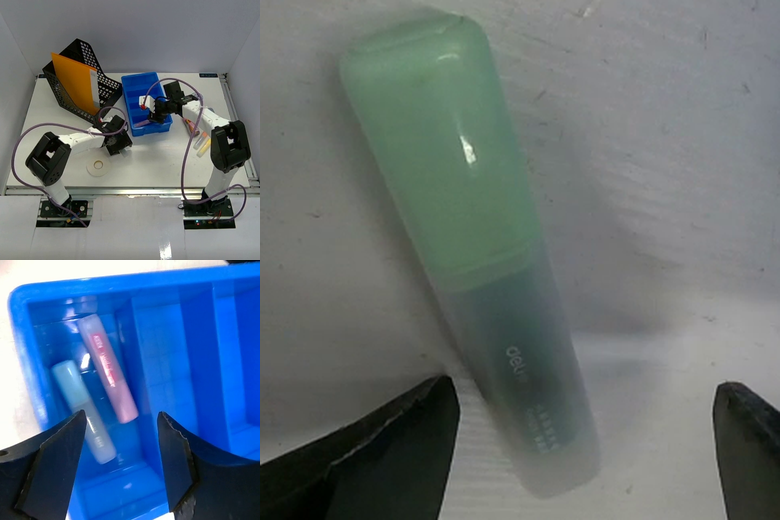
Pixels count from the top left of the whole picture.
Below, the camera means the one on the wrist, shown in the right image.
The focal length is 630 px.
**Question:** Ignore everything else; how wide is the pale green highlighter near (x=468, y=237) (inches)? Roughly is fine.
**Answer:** About 1 in, judging by the image.

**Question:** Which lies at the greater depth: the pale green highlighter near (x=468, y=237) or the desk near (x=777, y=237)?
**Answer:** That's the desk.

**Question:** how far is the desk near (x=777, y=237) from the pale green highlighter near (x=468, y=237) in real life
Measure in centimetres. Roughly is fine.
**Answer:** Best guess: 8 cm.

